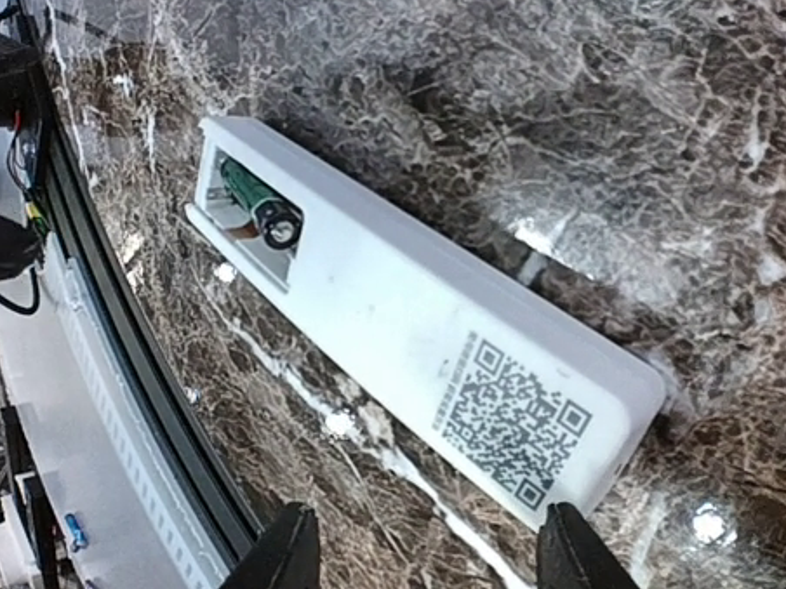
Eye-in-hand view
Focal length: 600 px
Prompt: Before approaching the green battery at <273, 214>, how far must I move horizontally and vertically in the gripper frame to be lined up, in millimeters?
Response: left by 38 millimeters, up by 29 millimeters

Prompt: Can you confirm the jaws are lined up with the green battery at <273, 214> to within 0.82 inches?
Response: no

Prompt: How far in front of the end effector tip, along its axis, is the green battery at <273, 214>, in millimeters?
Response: 67 millimeters

